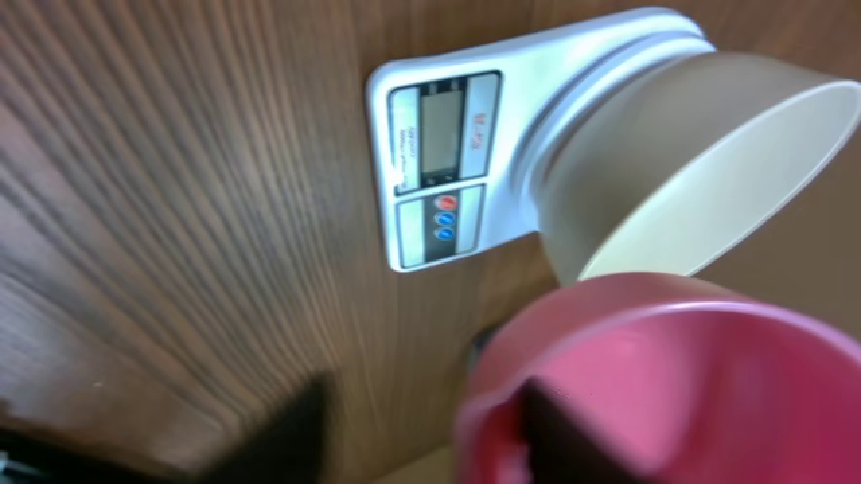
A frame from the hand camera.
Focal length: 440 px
offset from gripper axis to the scale near (479, 109): right by 2.4cm and up by 3.7cm
gripper approach offset of the scale near (479, 109): 15.0cm
